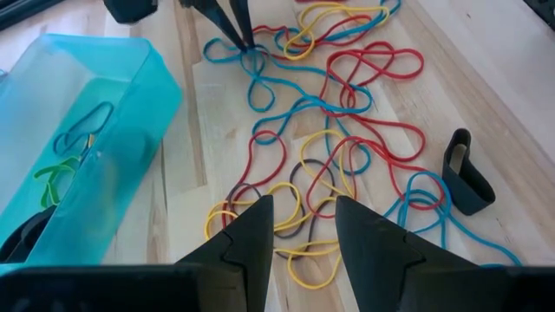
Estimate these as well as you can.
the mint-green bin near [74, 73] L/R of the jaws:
Left
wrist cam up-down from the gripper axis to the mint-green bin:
Up by 37 millimeters
